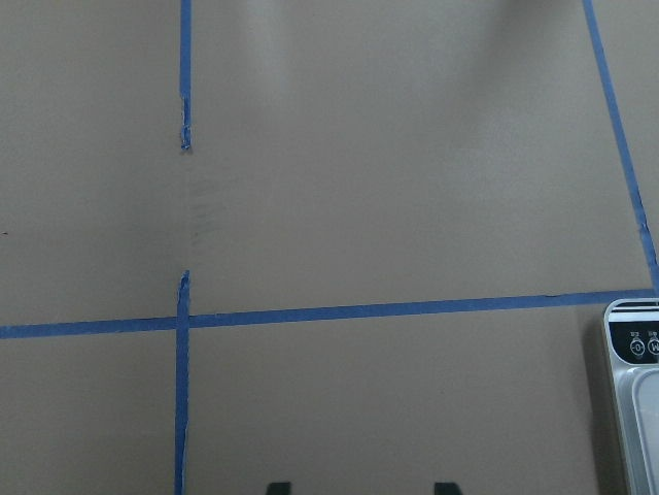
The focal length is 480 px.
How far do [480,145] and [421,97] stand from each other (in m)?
0.070

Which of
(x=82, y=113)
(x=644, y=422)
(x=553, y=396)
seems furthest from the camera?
(x=82, y=113)

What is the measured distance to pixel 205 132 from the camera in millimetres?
422

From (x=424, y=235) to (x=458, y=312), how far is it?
0.070 metres

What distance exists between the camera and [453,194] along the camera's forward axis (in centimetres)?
42.1

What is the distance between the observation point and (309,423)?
1.202 feet

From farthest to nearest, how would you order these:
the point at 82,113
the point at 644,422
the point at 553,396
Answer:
1. the point at 82,113
2. the point at 553,396
3. the point at 644,422

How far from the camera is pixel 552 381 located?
15.14 inches

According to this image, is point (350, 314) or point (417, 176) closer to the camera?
point (350, 314)

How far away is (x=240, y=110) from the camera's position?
43.0 centimetres

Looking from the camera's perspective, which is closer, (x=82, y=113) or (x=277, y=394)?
(x=277, y=394)

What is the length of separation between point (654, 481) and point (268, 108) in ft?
1.375

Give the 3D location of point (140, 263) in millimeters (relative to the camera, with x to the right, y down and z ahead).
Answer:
(-154, 11, 390)

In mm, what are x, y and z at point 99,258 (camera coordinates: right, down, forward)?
(-187, 6, 389)

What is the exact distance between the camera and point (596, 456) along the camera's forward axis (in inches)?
14.63

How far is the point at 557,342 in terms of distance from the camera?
0.392 meters

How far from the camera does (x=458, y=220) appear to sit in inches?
16.33

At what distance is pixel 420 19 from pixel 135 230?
332 mm

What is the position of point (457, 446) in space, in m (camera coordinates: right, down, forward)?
(0.098, 0.150, 0.368)

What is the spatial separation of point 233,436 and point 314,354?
0.282 ft

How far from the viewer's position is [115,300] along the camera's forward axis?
0.382 meters

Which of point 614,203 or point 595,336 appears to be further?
point 614,203

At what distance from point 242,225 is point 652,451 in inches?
13.91
